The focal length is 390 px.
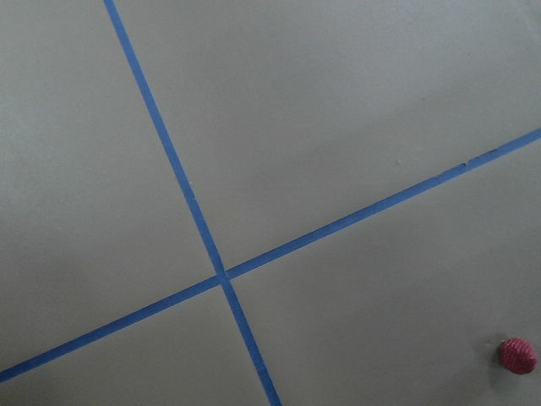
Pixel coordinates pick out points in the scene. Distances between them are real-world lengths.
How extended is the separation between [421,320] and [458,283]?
0.051m

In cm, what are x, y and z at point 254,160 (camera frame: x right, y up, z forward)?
(-1.7, 4.6, 40.3)

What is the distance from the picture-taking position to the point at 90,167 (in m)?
0.407

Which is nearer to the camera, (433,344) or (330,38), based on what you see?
(433,344)

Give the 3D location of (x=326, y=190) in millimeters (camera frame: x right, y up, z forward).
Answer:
(56, 15, 395)

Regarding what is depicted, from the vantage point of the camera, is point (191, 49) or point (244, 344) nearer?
point (244, 344)

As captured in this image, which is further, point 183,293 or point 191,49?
point 191,49

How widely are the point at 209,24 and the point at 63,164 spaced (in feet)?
0.701

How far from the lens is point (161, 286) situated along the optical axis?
387mm

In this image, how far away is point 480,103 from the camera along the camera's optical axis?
1.321 ft

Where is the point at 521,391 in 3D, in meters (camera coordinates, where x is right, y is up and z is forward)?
(0.233, -0.173, 0.362)

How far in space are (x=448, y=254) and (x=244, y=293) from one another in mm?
202

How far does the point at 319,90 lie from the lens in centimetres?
41.0

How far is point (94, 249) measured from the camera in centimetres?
39.5

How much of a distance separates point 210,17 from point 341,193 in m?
0.238

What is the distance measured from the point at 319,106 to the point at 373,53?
0.082 m

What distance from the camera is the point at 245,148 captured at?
405mm

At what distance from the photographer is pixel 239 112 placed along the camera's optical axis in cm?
41.0

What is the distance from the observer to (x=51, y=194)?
405 millimetres

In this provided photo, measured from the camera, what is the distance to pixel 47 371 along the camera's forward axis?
0.379 metres

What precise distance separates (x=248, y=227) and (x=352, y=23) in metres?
0.245
